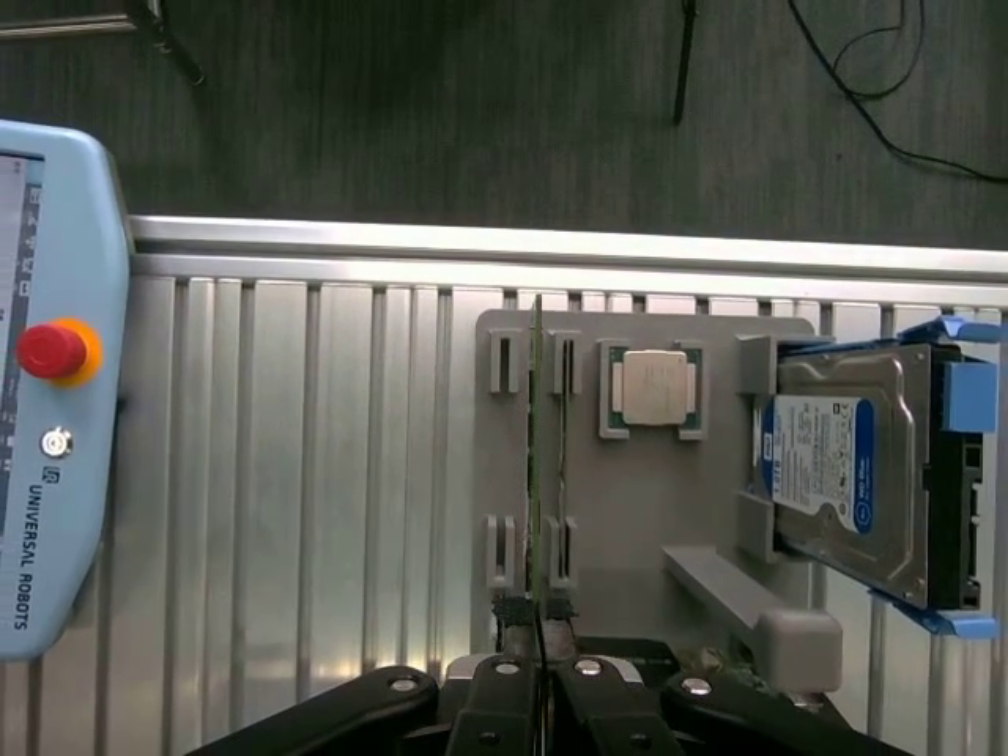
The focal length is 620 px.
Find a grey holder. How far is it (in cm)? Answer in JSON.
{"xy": [632, 503], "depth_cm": 37.3}
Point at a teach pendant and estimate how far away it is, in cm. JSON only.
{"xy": [55, 396], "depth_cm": 33.6}
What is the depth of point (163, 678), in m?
0.370
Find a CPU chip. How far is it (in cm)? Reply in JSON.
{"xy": [654, 386], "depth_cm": 36.1}
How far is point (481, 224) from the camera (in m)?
1.217
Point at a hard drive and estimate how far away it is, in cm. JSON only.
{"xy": [849, 474], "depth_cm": 27.5}
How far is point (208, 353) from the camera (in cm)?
37.2
